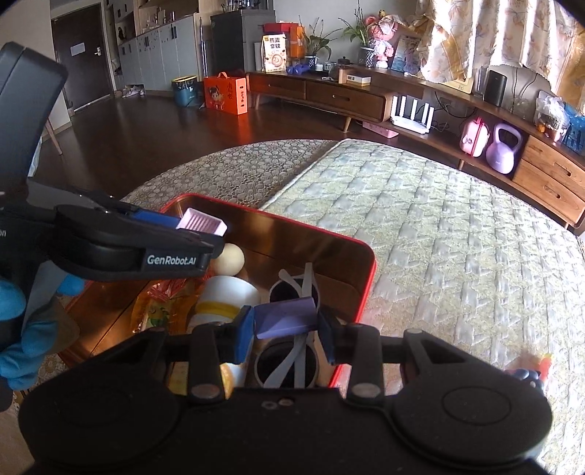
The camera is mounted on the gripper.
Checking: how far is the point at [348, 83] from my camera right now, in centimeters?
144.7 centimeters
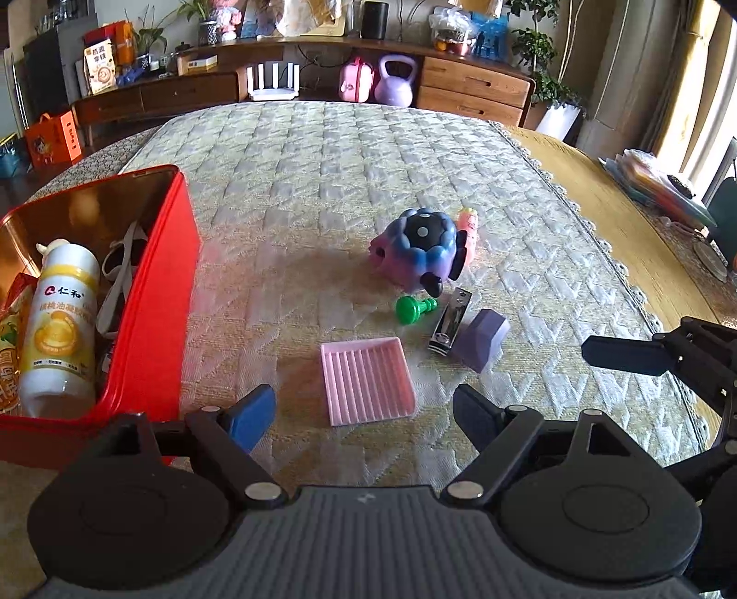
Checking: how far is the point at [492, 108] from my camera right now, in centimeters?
132.2 centimeters
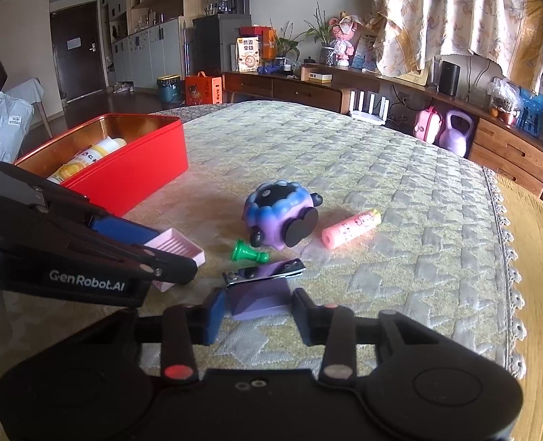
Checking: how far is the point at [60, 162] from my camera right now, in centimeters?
29.7 centimeters
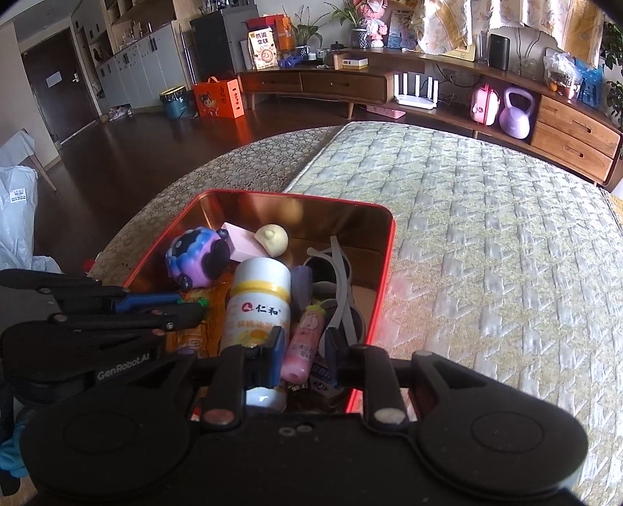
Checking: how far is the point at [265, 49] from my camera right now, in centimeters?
166.9 centimeters
